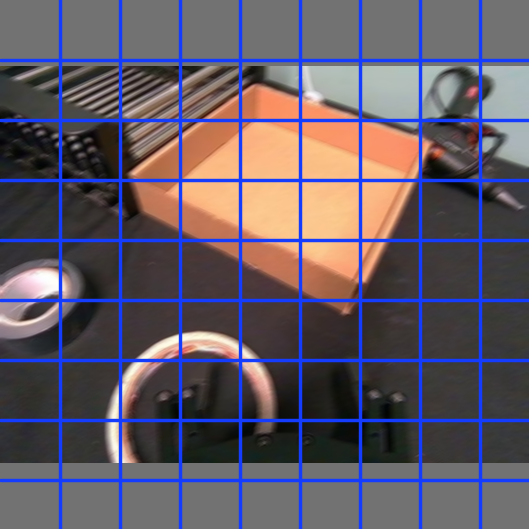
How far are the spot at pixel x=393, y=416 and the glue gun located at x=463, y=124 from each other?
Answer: My estimate is 30.4 cm.
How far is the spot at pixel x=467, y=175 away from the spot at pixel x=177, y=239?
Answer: About 27.6 cm apart.
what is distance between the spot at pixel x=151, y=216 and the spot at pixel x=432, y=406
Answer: Roughly 25.5 cm.
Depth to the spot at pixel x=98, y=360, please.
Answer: 20.5 cm, roughly.
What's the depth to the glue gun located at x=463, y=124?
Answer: Around 31.3 cm.
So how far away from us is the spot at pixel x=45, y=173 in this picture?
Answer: Looks like 30.6 cm.
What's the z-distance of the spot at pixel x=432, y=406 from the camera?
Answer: I'd estimate 19.8 cm.
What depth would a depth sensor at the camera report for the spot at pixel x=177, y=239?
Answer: The camera is 27.0 cm from the spot at pixel x=177, y=239.
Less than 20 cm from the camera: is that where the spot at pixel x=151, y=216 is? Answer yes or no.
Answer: No
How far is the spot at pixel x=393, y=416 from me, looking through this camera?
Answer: Looks like 13.1 cm.
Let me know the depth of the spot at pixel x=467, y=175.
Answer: Looks like 30.9 cm.
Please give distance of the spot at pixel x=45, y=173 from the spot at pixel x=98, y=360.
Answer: Just about 20.6 cm.
